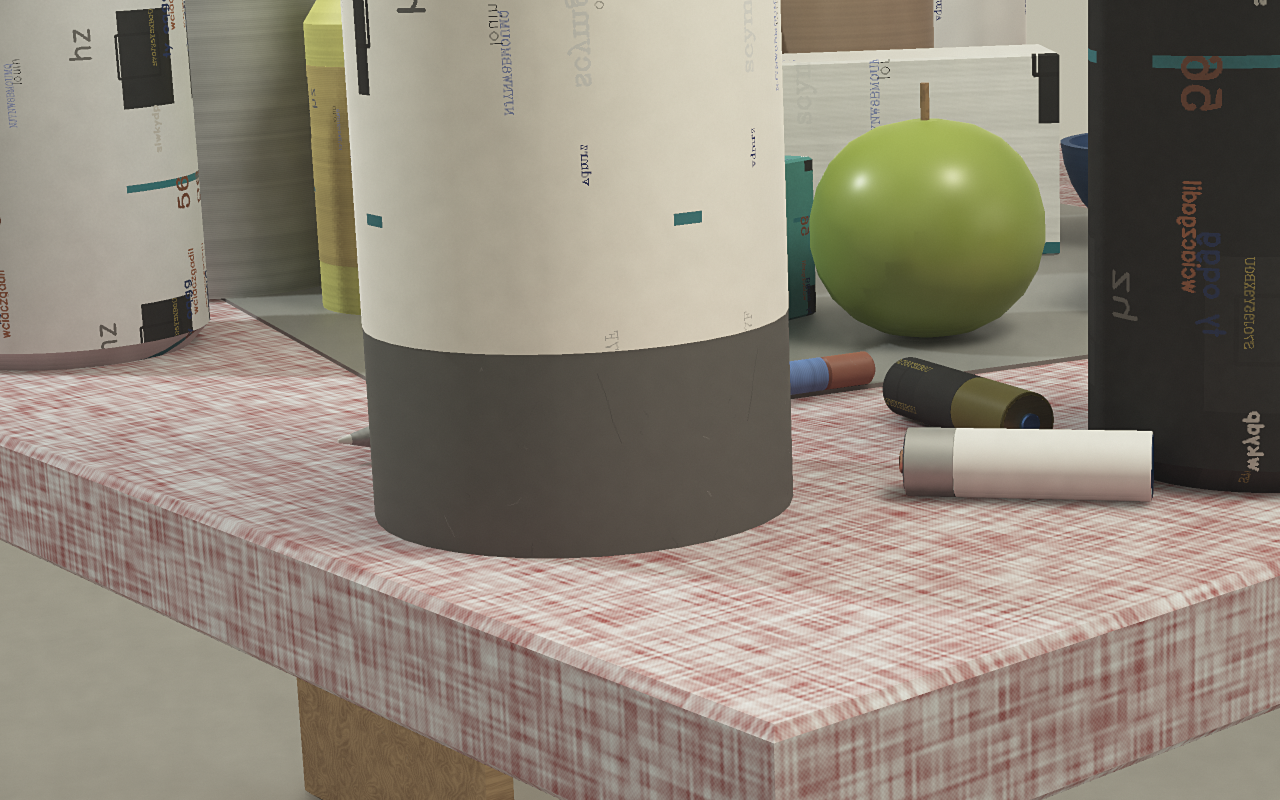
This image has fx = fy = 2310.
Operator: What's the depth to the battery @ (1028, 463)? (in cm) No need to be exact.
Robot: 47 cm.
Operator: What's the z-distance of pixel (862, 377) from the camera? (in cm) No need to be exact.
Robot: 58 cm.
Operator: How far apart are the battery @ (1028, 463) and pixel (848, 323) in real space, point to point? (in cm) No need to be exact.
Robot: 21 cm.
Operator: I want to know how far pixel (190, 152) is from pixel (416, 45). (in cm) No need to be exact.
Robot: 26 cm.
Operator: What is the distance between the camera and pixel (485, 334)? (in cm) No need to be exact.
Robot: 44 cm.
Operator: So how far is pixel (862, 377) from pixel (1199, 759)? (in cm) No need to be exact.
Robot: 191 cm.
